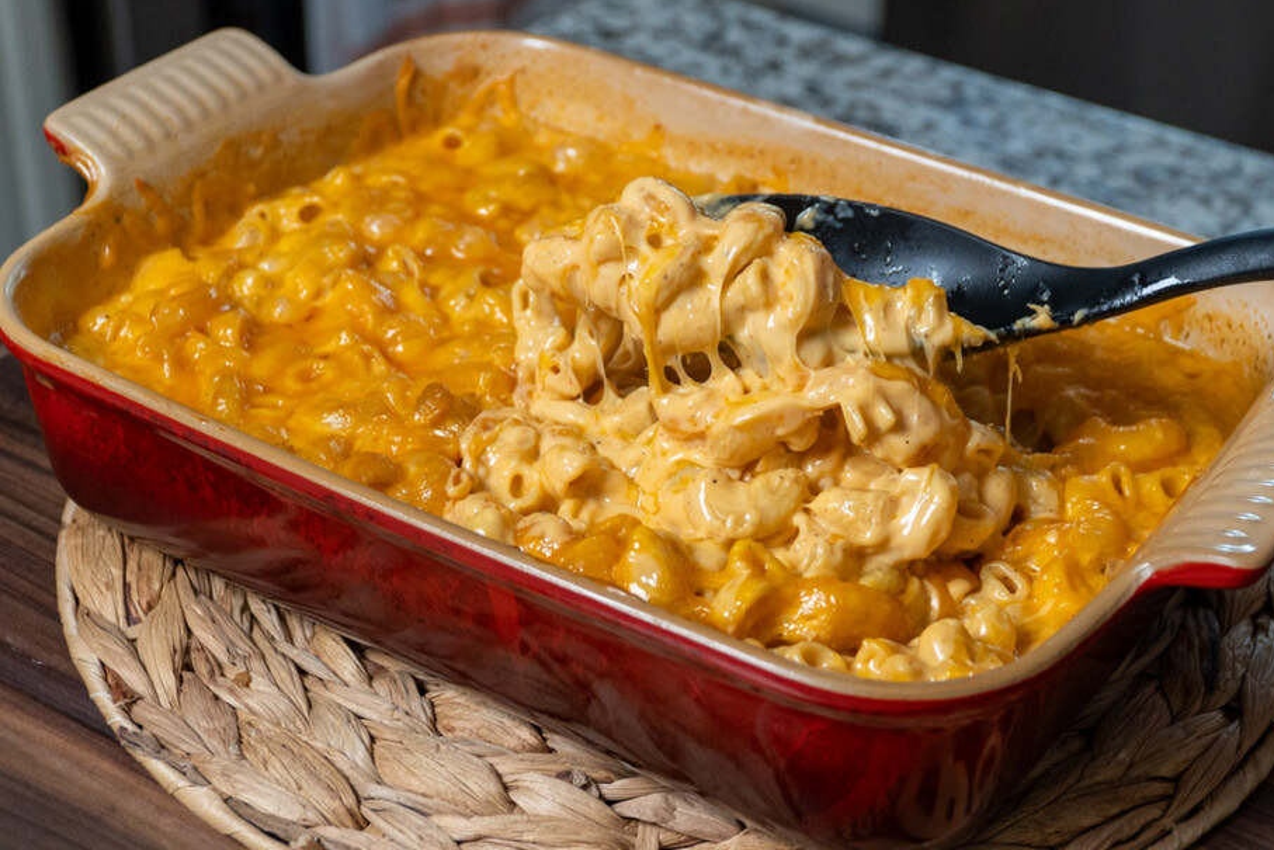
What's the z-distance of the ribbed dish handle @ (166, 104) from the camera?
The ribbed dish handle @ (166, 104) sits about 776mm away.
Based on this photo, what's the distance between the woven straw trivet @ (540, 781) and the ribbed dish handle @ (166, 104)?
I'd say 265mm.
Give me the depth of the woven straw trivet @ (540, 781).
It's 650mm away.
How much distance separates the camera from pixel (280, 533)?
Estimated at 646mm.
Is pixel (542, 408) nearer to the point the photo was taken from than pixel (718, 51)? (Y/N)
Y.
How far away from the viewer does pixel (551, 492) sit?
I'd say 664mm.
